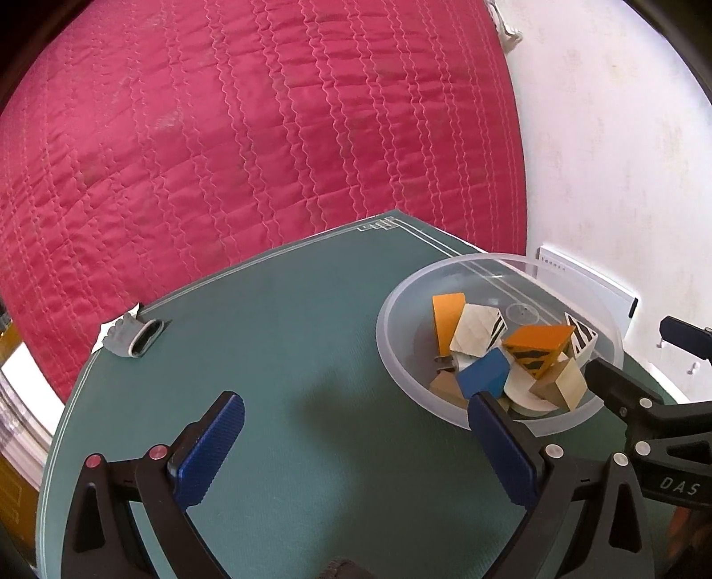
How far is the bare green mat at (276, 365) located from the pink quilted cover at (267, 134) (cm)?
45.6 cm
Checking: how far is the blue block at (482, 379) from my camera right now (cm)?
16.4 cm
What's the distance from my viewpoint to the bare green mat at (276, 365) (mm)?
268 mm
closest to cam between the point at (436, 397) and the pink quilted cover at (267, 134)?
the point at (436, 397)
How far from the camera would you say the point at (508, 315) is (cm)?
25.2 cm
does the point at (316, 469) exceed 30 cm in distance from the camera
no
